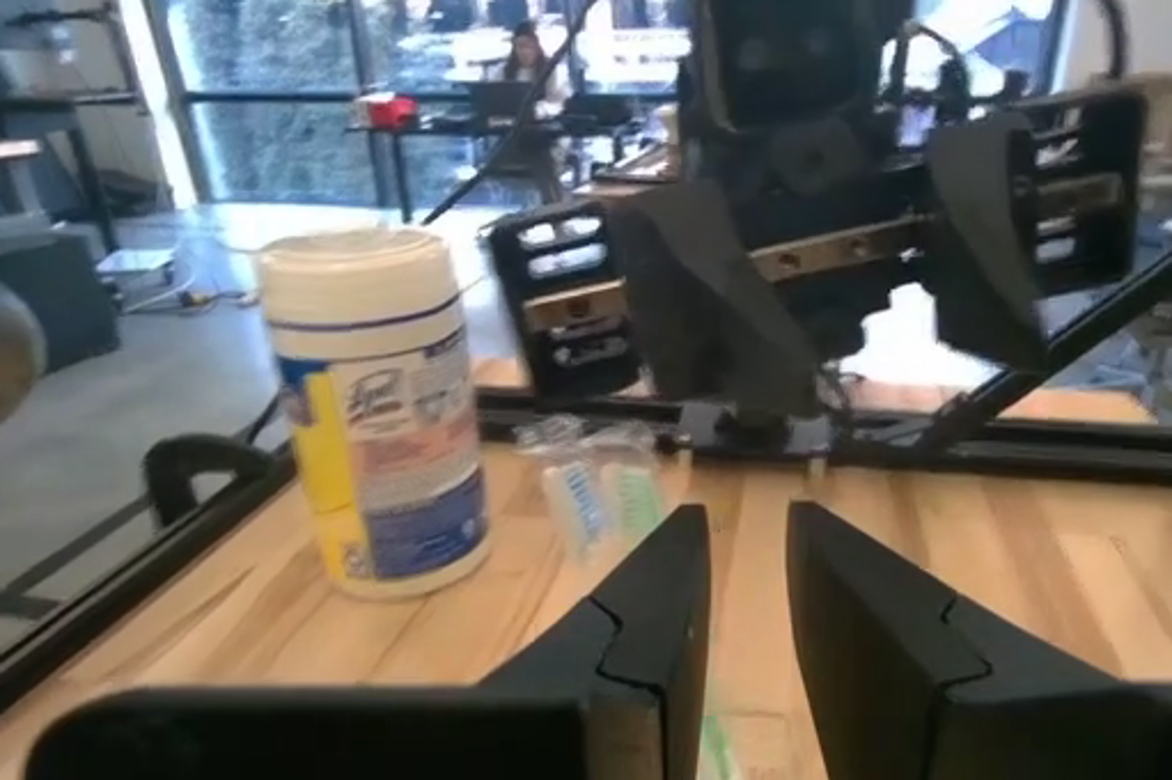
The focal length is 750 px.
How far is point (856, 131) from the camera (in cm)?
21.5
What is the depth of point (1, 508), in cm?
206.3
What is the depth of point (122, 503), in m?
2.092
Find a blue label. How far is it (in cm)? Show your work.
Pixel: (379, 418)
Endpoints: (292, 426), (473, 396)
Size in the image = √((473 - 292)² + (426 - 396)²) = 183 px
True size ≈ 10.0 cm
Depth = focal length · true size / size in the image = 750 · 10.0 / 183 = 41.0 cm
